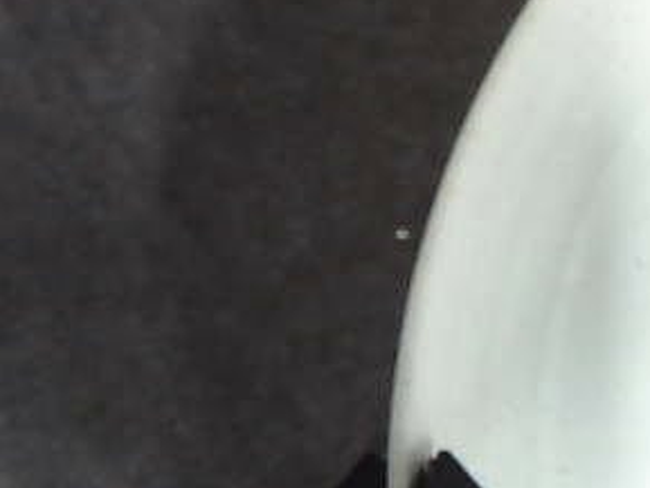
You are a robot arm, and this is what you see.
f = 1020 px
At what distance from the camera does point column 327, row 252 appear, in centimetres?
13.9 cm
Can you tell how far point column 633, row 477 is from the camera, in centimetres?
13.9 cm
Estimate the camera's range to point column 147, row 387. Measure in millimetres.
139 mm
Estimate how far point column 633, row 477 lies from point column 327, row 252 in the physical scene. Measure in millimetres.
53 mm
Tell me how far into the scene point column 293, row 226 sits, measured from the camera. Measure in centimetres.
13.8 cm
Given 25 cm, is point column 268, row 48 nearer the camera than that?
yep
